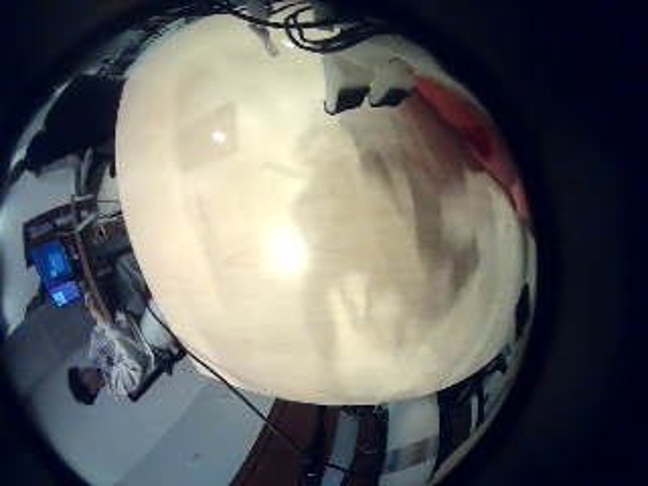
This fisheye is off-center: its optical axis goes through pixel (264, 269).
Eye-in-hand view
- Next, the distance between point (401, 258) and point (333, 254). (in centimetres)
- roughly 4.7cm
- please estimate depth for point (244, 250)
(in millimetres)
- roughly 121mm
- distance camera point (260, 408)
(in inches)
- roughly 45.9in
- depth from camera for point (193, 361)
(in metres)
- roughly 0.275m
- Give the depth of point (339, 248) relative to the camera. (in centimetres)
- roughly 9.2cm
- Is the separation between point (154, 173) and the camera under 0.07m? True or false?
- false
